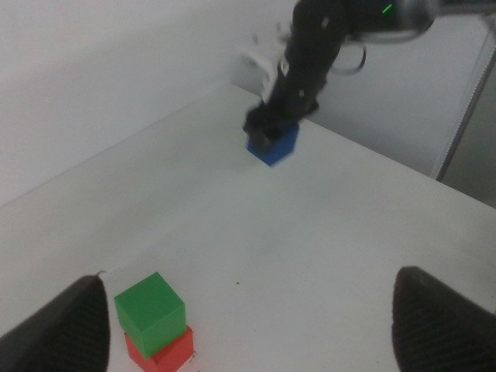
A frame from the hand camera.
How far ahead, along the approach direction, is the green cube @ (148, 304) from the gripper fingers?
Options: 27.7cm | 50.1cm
27.7cm
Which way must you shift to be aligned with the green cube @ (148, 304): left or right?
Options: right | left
left
